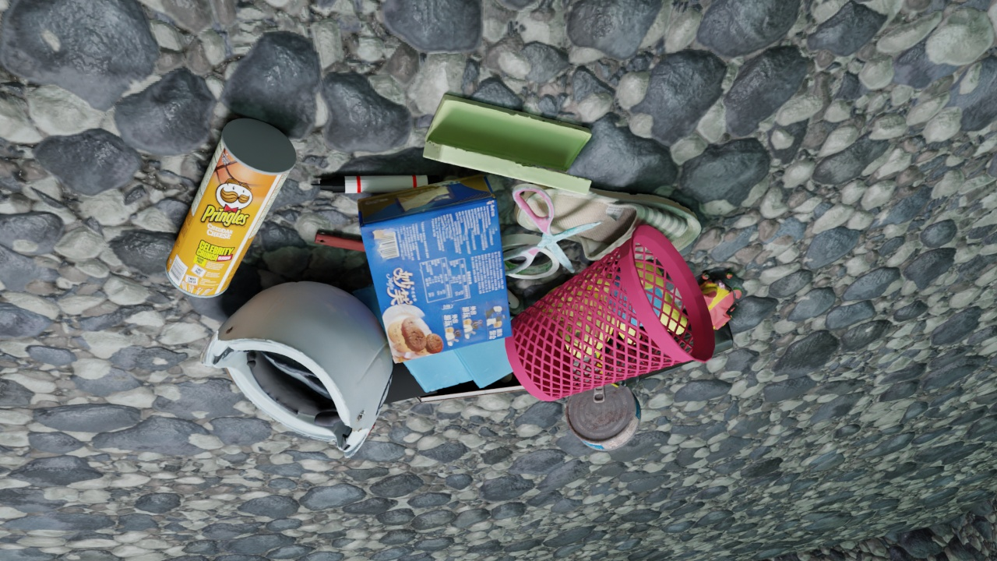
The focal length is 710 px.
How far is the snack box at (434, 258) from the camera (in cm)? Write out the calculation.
Opposite edges: (421, 186), (458, 348)
Real size across the line of sight ~ 19.9 cm
Size in the image = sqrt((458 - 421)**2 + (348 - 186)**2) = 166 px
Distance = focal length * real size / size in the image = 710 * 19.9 / 166 = 85.1 cm
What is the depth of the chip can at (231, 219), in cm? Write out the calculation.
Opposite edges: (269, 125), (185, 293)
Real size across the line of sight ~ 20.5 cm
Size in the image = sqrt((269 - 185)**2 + (293 - 125)**2) = 188 px
Distance = focal length * real size / size in the image = 710 * 20.5 / 188 = 77.4 cm
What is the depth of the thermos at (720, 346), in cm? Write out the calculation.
Opposite edges: (616, 384), (729, 325)
Real size across the line of sight ~ 21.3 cm
Size in the image = sqrt((729 - 616)**2 + (384 - 325)**2) = 127 px
Distance = focal length * real size / size in the image = 710 * 21.3 / 127 = 119.1 cm
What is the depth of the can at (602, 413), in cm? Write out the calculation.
Opposite edges: (565, 416), (640, 416)
Real size across the line of sight ~ 13.7 cm
Size in the image = 640 - 565 = 75 px
Distance = focal length * real size / size in the image = 710 * 13.7 / 75 = 129.7 cm
